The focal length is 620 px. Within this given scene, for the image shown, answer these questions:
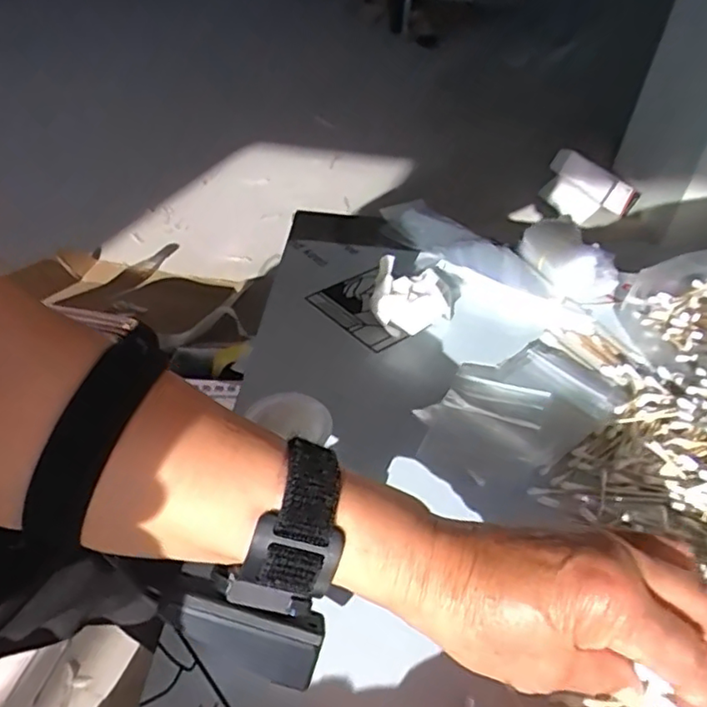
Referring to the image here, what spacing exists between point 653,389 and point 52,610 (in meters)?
0.41

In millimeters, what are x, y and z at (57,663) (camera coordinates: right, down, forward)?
(-346, 361, 729)

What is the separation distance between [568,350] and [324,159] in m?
1.40

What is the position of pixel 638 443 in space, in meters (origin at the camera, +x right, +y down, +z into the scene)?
(0.187, 0.059, 0.410)

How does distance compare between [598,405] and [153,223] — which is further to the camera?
[153,223]

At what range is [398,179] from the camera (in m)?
1.73

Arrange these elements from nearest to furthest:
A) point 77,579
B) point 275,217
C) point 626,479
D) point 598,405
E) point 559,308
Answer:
point 77,579, point 626,479, point 598,405, point 559,308, point 275,217

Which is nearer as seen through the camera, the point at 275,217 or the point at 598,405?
the point at 598,405

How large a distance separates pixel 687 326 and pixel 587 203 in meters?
1.25

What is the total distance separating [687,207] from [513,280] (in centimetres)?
110.4

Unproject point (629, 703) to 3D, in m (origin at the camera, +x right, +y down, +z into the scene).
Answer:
(0.118, 0.150, 0.268)

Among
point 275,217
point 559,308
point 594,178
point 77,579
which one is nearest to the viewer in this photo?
point 77,579

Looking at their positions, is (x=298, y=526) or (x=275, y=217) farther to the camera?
(x=275, y=217)

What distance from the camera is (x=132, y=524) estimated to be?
0.23 m

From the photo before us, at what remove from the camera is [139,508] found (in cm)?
22.9

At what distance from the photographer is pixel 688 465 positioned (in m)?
0.39

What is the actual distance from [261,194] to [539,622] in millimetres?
1508

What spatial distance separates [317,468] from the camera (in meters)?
0.25

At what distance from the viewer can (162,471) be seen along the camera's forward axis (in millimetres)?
226

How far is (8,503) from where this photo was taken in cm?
22.5

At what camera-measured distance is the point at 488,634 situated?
0.782 feet

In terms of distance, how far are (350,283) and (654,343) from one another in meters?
0.26

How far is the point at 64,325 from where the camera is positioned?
9.11 inches
